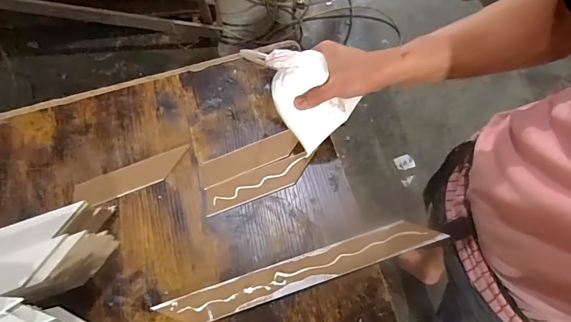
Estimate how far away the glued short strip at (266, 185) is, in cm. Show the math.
Edges: (204, 197), (315, 154)
Physical size ≈ 16.5 cm
Apparent size = √((315 - 204)² + (197 - 154)²) = 119 px
Focal length ≈ 360 px
Distance = focal length × physical size / apparent size = 360 × 16.5 / 119 = 49.9 cm
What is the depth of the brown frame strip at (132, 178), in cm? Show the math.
Edges: (73, 194), (187, 151)
Physical size ≈ 17.3 cm
Apparent size = √((187 - 73)² + (194 - 151)²) = 122 px
Distance = focal length × physical size / apparent size = 360 × 17.3 / 122 = 51.0 cm
